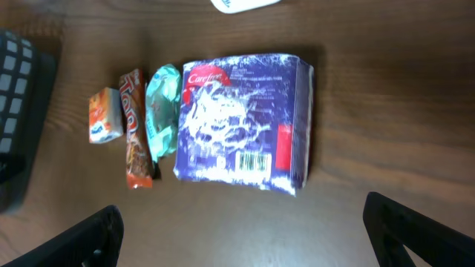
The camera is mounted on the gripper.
If you flipped this picture across its vertical axis, on which side of the mint-green packet at (x=162, y=93) would the purple packet at (x=245, y=124) be: right or left?
Answer:
Left.
Viewed from the camera, which direction does the purple packet at (x=245, y=124) move if it trades places with the mint-green packet at (x=162, y=93): left or right?
Answer:
Left.
